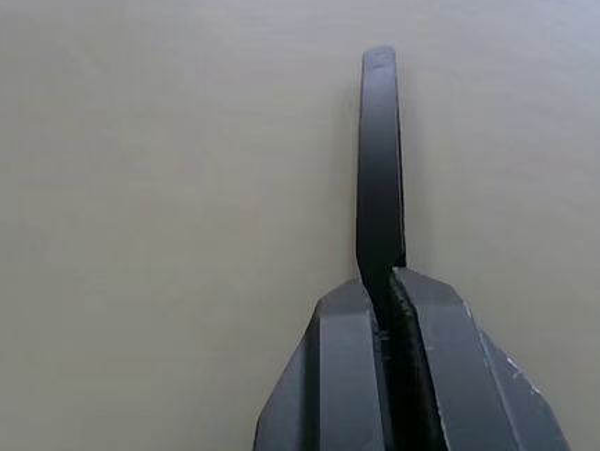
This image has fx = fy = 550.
1. Work out how far the spot at (150, 368) is from the camera's viewpoint.
A) 32 millimeters
B) 55 millimeters
C) 95 millimeters
D) 164 millimeters
C) 95 millimeters
2. Can you tell how far the spot at (552, 253) is from the camera?
A) 171 millimeters
B) 261 millimeters
C) 397 millimeters
D) 112 millimeters
D) 112 millimeters
3. Which is farther out, the spot at (356, 150) or the spot at (184, 387)?
A) the spot at (356, 150)
B) the spot at (184, 387)
A) the spot at (356, 150)
4. Has the spot at (49, 358) got more than 200 millimeters of space between it and the camera?
A) Yes
B) No
B) No
5. What's the camera depth reading for the spot at (258, 296)?
A) 216 millimeters
B) 105 millimeters
C) 444 millimeters
B) 105 millimeters
6. distance from camera to the spot at (245, 169)?
A) 133 millimeters
B) 63 millimeters
A) 133 millimeters
